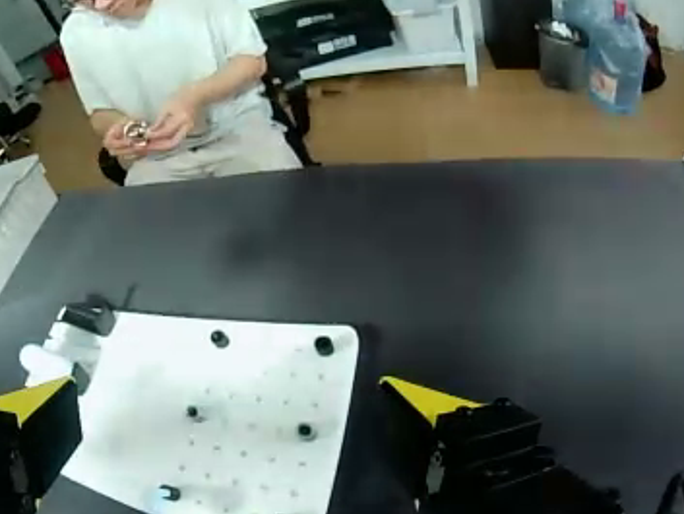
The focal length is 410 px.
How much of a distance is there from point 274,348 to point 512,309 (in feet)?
0.574

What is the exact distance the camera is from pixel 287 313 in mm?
312

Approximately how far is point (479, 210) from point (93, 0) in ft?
2.386

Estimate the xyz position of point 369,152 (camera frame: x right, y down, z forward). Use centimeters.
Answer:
(11.5, -40.4, 157.5)

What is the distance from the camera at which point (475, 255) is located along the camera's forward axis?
312mm

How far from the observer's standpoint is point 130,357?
0.984 feet

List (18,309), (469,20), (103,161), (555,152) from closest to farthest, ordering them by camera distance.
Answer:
1. (18,309)
2. (103,161)
3. (555,152)
4. (469,20)

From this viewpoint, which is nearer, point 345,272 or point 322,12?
point 345,272

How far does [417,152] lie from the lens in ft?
5.002

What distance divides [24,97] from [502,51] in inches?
182.36

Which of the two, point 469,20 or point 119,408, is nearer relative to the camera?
point 119,408

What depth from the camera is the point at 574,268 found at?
28.5cm

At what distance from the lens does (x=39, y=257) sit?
42.5cm

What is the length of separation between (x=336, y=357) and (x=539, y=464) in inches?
7.85

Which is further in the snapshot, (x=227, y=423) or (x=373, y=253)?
(x=373, y=253)

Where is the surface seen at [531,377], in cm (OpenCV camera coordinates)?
(13.0, 7.8, 24.5)

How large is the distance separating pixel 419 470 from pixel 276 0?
184.9 cm

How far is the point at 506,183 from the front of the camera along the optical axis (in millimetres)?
351

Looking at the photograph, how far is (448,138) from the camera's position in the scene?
1543 millimetres

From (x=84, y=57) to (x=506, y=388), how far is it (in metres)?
1.014

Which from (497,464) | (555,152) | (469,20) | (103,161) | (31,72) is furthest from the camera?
(31,72)

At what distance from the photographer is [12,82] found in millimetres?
3397

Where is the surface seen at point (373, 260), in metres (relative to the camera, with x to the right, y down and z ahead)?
(0.025, 0.003, 0.328)
